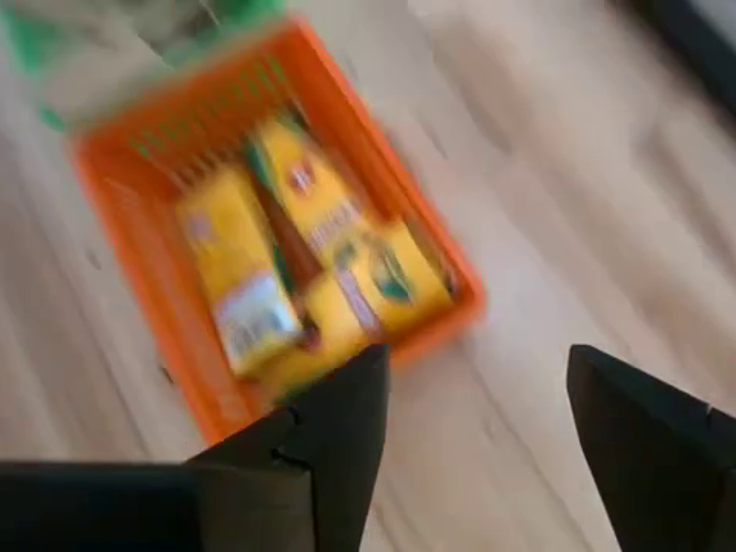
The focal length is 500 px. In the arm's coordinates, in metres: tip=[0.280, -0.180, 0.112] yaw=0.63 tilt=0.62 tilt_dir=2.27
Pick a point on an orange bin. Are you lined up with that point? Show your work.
Orange bin: pixel (189, 123)
Going straight down, the gripper lands at: (470, 389)
Offset right in the picture ≈ -0.126 m
Offset up in the picture ≈ 0.116 m
Picture right, in the arm's axes = (cos(yaw), sin(yaw)) = (cos(0.63), sin(0.63)) = (0.808, 0.589)
Picture up, in the arm's axes = (-sin(yaw), cos(yaw)) = (-0.589, 0.808)
Move = offset right * picture right + offset up * picture up = -0.126 * (0.808, 0.589) + 0.116 * (-0.589, 0.808) = (-0.170, 0.020) m
Target = tip + move = (0.280, -0.180) + (-0.170, 0.020) = (0.110, -0.160) m
Length of the move = sqrt((-0.170)^2 + 0.020^2) = 0.171 m
Lined up (within 0.02 m)? 0.171 >= 0.02, so no
